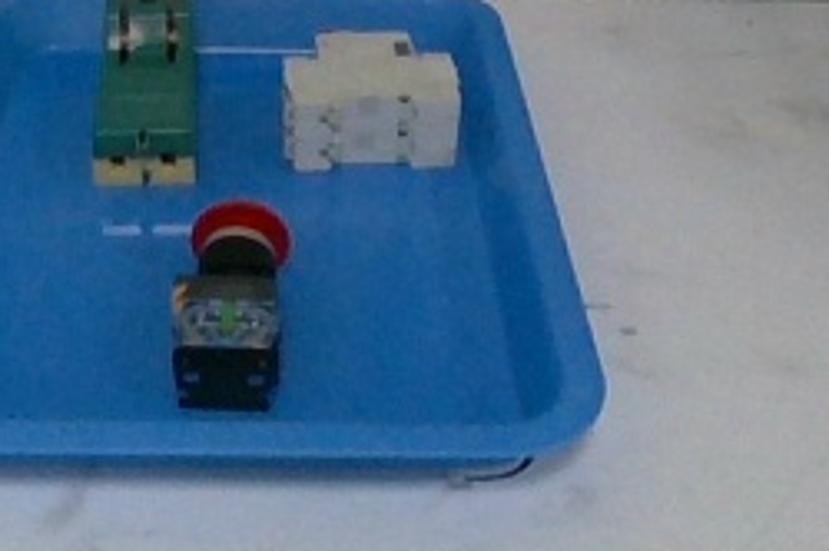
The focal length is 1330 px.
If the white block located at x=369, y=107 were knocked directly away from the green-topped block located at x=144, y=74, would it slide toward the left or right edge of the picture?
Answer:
right
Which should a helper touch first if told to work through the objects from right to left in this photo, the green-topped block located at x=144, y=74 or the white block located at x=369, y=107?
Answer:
the white block
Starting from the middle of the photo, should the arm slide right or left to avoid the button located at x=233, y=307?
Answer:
right
